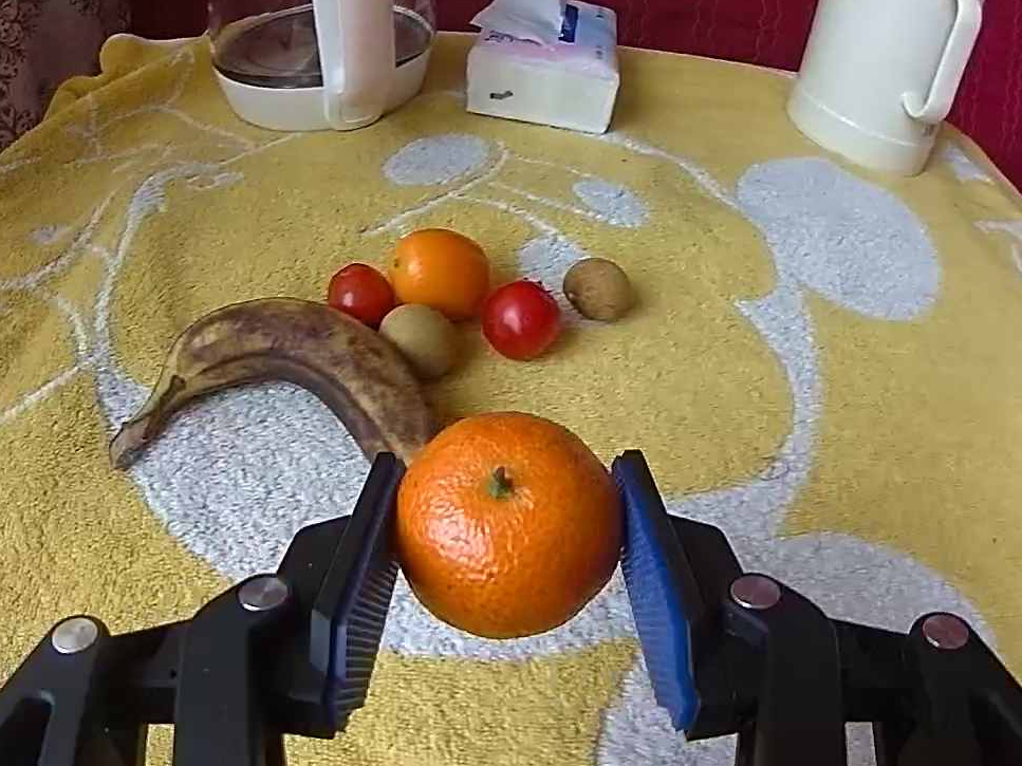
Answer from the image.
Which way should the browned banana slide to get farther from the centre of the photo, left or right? Left.
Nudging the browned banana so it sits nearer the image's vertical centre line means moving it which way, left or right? Right.
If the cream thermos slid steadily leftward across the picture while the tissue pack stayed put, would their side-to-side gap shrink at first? Yes.
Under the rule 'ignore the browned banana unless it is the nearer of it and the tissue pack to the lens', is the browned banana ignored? No.
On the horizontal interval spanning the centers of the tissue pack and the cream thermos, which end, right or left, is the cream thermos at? Right.
